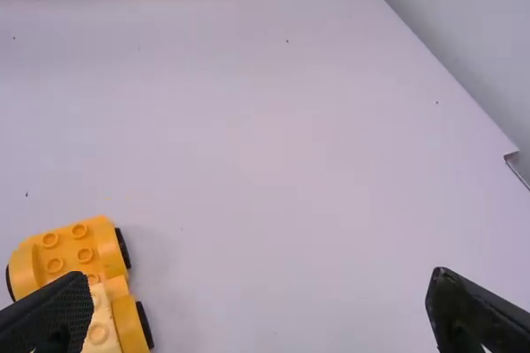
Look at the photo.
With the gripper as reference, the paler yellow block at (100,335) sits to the left.
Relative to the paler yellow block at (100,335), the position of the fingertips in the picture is higher.
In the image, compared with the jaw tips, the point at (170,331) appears lower.
